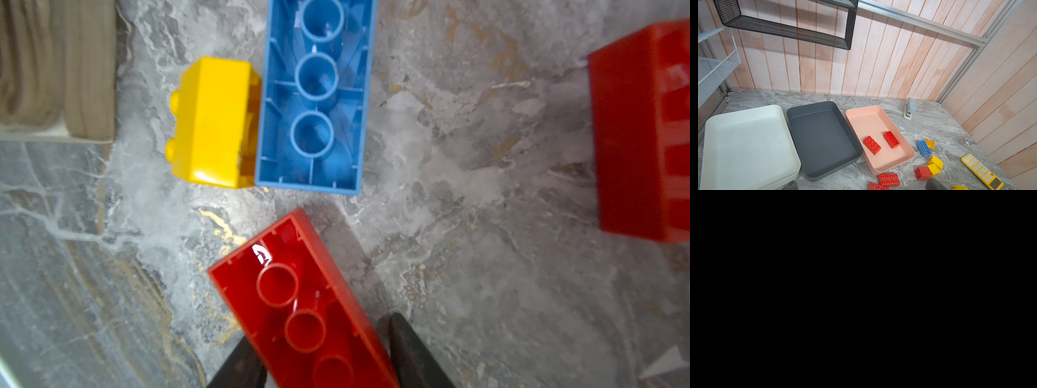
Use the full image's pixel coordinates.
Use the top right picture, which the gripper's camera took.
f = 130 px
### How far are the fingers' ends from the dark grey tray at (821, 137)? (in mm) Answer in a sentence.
Measured from the fingertips, the dark grey tray at (821, 137) is 398 mm away.

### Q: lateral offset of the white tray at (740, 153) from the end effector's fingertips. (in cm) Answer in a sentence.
The side-to-side move that centers the gripper on the white tray at (740, 153) is 33.9 cm to the left.

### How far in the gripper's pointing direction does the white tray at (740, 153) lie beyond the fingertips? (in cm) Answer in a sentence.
The remaining forward travel before the fingers are even with the white tray at (740, 153) is 22.1 cm.

